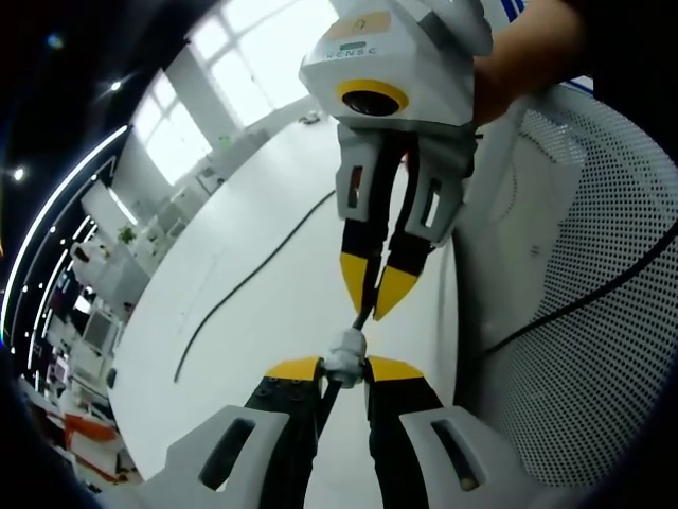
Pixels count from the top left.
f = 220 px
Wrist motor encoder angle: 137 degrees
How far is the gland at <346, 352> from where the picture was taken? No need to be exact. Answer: 11 centimetres
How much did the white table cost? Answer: I can't tell the table's price from the photo.
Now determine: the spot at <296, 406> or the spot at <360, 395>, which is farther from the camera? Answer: the spot at <360, 395>
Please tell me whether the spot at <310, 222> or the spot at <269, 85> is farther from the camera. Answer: the spot at <269, 85>
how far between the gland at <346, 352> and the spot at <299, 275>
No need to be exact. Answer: 28 centimetres
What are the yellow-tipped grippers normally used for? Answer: They are used for grasping and holding objects.
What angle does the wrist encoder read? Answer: 137 degrees
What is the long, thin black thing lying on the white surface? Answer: A black cable
